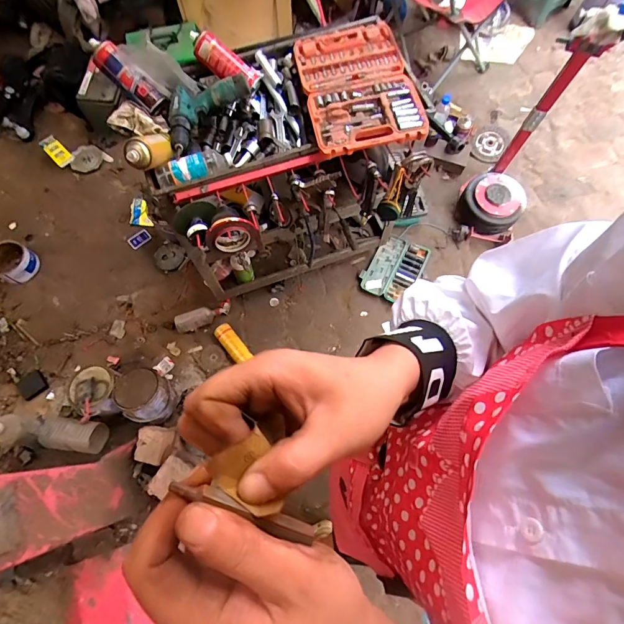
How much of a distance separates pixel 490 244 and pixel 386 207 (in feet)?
2.536

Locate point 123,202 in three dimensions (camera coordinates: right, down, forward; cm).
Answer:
(-79.2, -45.8, 161.6)

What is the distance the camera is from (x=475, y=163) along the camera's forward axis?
1693 millimetres

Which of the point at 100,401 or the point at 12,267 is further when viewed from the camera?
the point at 12,267

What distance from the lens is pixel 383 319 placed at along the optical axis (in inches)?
60.67

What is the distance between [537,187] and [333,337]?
3.810ft

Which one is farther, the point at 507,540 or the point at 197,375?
the point at 197,375

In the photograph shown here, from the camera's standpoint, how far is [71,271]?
1.561 m

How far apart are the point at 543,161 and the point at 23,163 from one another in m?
2.271

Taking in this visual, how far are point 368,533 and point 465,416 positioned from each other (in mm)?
299

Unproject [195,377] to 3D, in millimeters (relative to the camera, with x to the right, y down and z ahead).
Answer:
(-438, 246, 1447)

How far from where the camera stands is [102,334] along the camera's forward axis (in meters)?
1.493

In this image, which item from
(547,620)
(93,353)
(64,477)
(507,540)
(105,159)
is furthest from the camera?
(105,159)

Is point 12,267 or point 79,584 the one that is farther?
point 12,267

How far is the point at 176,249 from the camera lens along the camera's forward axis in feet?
5.158

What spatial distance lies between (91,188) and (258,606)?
72.65 inches

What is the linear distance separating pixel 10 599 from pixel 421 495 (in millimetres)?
1593

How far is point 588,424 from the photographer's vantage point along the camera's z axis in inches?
8.01

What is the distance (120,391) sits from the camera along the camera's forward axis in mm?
1235

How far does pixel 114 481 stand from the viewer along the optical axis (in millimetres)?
1166

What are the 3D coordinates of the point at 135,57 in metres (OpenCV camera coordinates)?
(-0.385, -0.554, 0.839)

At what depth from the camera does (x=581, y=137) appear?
1781 mm

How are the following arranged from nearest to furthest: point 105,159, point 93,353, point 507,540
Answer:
1. point 507,540
2. point 93,353
3. point 105,159
